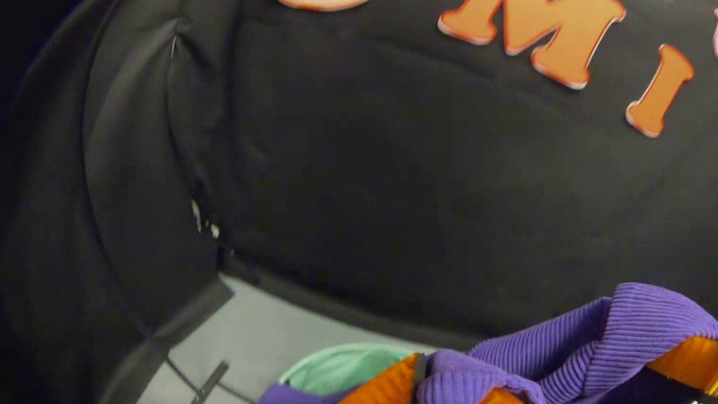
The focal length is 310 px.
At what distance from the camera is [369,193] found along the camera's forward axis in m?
0.682

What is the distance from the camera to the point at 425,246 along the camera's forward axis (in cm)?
71.2

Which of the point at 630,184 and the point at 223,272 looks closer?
the point at 630,184

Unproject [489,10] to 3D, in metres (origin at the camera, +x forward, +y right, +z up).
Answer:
(0.435, 0.215, 0.429)

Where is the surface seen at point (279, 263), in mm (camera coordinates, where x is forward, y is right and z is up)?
(830, -233, -191)

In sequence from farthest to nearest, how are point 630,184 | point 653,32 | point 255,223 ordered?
1. point 255,223
2. point 630,184
3. point 653,32

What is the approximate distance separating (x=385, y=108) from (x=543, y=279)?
662 mm

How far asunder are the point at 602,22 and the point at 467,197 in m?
0.554

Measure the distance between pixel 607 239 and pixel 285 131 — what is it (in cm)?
88.7

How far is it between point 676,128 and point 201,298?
1.401 metres

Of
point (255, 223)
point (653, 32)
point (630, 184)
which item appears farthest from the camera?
point (255, 223)

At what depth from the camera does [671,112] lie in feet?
1.300

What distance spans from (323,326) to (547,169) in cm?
74.1

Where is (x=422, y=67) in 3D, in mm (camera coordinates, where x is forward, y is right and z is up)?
(534, 108, 302)

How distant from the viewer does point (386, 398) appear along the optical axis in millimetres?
92

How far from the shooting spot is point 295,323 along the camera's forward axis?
78.6cm

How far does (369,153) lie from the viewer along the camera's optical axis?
0.643 meters

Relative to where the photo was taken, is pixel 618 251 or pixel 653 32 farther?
pixel 618 251

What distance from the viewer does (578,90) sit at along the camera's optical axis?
0.464m

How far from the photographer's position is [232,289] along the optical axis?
0.851 metres

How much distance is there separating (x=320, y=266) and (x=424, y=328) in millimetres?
375

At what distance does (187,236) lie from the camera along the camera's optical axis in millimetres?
762
